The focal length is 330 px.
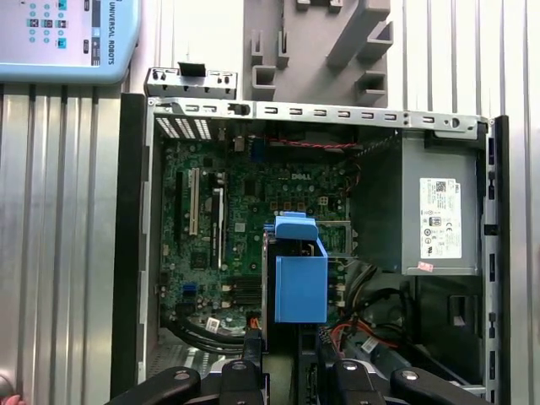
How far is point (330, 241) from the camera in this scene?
0.450 meters

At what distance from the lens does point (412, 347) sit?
1.398 feet

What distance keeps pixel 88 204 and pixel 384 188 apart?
1.222ft

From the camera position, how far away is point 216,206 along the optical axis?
1.216 ft

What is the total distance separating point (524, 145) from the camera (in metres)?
0.506

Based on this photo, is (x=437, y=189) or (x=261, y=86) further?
(x=261, y=86)

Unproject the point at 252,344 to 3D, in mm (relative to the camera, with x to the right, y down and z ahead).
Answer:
(-7, 55, 133)

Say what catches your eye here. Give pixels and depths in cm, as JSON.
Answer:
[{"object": "white label", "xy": [439, 215], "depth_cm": 32.2}, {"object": "pendant", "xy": [59, 38], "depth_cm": 41.7}, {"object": "blue carrier", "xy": [299, 273], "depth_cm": 12.4}]

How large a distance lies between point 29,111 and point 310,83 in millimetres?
379

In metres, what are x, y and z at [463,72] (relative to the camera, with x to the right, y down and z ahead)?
(0.294, -0.203, 0.502)

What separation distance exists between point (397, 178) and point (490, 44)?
1.174 ft

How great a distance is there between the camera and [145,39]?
1.493 ft

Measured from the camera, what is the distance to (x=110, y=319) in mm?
434

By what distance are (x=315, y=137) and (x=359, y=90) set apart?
0.678 feet

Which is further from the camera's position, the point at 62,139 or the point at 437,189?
the point at 62,139

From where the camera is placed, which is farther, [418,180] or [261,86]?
[261,86]

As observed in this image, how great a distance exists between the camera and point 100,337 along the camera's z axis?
0.432 metres

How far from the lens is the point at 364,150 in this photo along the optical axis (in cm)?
41.3
